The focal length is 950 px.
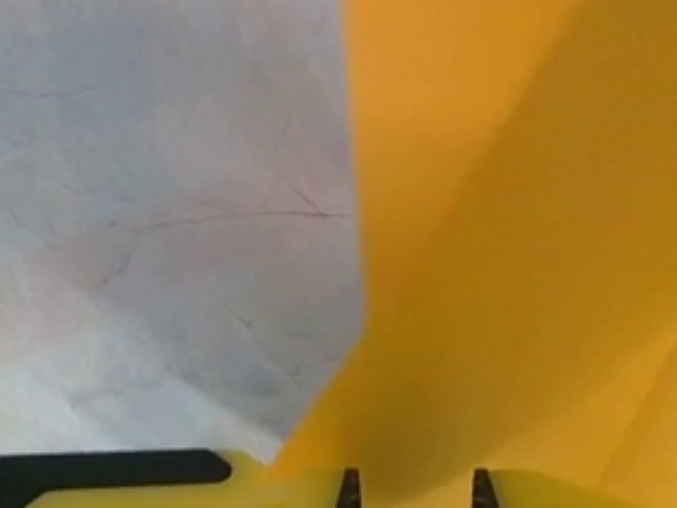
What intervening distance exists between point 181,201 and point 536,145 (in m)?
0.12

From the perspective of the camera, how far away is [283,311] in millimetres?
188

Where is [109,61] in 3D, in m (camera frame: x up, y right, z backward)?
(0.042, -0.049, -0.204)

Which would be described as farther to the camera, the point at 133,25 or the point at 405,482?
the point at 133,25

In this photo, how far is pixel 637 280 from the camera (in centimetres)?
10.2

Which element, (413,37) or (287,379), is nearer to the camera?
(413,37)

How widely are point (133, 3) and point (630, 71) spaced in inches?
4.85

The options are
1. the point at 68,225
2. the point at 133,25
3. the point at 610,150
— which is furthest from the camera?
the point at 68,225

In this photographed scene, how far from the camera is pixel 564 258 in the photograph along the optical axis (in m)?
0.10

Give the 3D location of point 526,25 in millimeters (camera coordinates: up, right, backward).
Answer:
(30, 25, -122)

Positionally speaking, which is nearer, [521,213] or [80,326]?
[521,213]

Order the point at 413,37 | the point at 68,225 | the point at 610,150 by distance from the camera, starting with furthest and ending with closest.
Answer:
1. the point at 68,225
2. the point at 413,37
3. the point at 610,150

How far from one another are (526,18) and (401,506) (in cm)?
6.3

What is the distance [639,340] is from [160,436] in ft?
0.54

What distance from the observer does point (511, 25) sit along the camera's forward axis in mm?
123

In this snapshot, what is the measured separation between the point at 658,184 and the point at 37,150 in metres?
0.18

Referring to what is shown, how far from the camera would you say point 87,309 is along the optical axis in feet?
0.83

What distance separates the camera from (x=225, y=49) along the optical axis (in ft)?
0.57

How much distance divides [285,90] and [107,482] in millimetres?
69

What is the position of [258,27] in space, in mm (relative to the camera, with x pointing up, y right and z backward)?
(40, -14, -164)

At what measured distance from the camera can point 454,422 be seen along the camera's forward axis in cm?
10.6

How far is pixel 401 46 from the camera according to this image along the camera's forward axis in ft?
0.46

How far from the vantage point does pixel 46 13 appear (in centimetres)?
21.7
